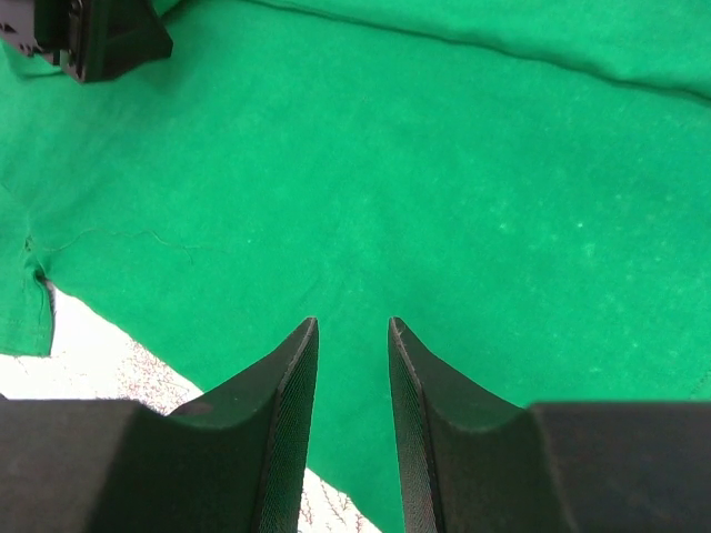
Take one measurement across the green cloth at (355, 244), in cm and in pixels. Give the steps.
True size ≈ 27.4 cm
Endpoints: (355, 24), (355, 502)
Apparent size = 502 - 24 = 478 px
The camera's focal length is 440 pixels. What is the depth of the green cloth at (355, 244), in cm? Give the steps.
Depth = focal length × true size / apparent size = 440 × 27.4 / 478 = 25.2 cm
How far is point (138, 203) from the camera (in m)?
0.30
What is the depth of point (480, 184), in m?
0.23
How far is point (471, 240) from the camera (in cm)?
22.7
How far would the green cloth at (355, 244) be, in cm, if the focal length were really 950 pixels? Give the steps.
Depth = focal length × true size / apparent size = 950 × 27.4 / 478 = 54.5 cm
